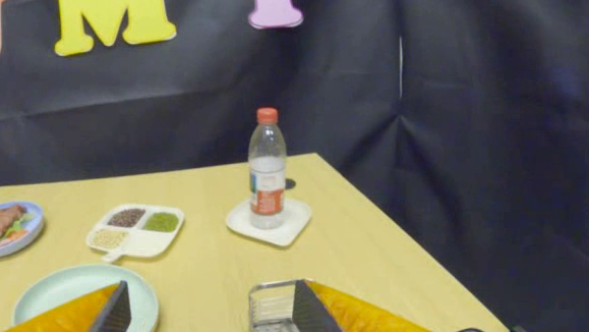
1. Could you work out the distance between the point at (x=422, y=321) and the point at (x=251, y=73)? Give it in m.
About 0.841 m, straight-line.
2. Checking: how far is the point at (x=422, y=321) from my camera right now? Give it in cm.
35.8 cm or so.
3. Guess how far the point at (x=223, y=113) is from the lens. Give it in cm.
About 94.2 cm.
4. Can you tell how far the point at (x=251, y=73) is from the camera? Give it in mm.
Approximately 929 mm.
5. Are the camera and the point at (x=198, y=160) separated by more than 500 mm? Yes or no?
Yes.
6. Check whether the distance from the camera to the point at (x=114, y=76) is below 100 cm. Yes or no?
Yes.
